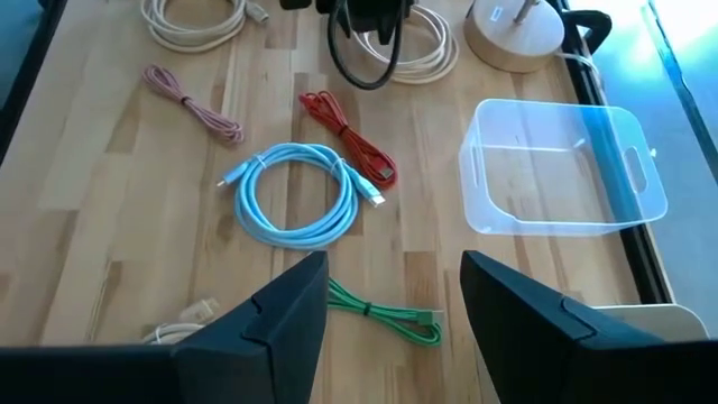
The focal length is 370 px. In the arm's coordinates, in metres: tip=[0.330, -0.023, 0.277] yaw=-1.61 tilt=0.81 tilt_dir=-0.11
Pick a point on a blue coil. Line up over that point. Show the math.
Blue coil: pixel (298, 196)
Going straight down, the gripper lands at: (355, 343)
Gap right in the picture ≈ -0.069 m
Gap up in the picture ≈ 0.158 m
Picture right, in the arm's axes = (cos(yaw), sin(yaw)) = (cos(-1.61), sin(-1.61)) = (-0.039, -0.999)
Picture up, in the arm's axes = (-sin(yaw), cos(yaw)) = (0.999, -0.039)
Move = gap right × picture right + gap up × picture up = -0.069 × (-0.039, -0.999) + 0.158 × (0.999, -0.039) = (0.161, 0.063) m
Goal = tip + move = (0.330, -0.023) + (0.161, 0.063) = (0.491, 0.040) m
Length of the move = √(0.161² + 0.063²) = 0.173 m
Lined up to begin with (within 0.02 m)? 0.173 ≥ 0.02, so no
